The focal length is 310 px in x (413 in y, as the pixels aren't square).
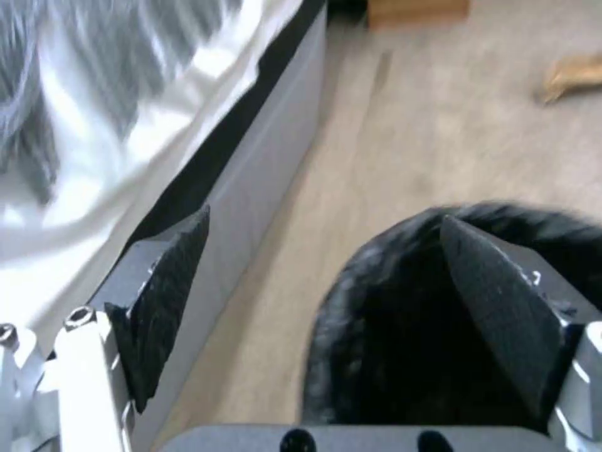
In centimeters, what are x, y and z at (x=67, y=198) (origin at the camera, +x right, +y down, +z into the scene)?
(-18.3, -1.6, 23.8)

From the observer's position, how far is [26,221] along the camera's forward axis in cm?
21.5

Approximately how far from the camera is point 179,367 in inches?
19.18

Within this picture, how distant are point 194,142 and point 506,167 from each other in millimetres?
662

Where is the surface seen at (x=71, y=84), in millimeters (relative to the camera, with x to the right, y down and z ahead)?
(-179, -83, 236)

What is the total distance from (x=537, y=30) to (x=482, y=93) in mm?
400

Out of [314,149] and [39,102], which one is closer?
[39,102]

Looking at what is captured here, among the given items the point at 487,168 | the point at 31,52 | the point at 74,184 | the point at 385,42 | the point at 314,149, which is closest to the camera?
the point at 31,52

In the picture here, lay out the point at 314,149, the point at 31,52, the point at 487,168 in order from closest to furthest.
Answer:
the point at 31,52, the point at 487,168, the point at 314,149

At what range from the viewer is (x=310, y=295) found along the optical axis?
1.910ft

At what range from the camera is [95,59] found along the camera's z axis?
252 mm

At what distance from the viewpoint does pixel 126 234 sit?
0.314m

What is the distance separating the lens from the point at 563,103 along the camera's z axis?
783 mm

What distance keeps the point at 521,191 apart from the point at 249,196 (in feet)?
1.824

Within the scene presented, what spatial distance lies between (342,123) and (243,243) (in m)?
0.479

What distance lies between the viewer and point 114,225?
28.4 centimetres

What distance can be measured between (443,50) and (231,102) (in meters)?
0.948

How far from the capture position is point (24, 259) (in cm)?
21.7

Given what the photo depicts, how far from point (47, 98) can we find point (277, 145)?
0.477m

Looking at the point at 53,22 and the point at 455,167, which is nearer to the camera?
the point at 53,22

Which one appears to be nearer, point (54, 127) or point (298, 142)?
point (54, 127)

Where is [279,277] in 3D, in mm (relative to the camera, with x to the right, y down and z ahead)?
(-44, 77, 622)

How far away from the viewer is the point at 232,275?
0.587m
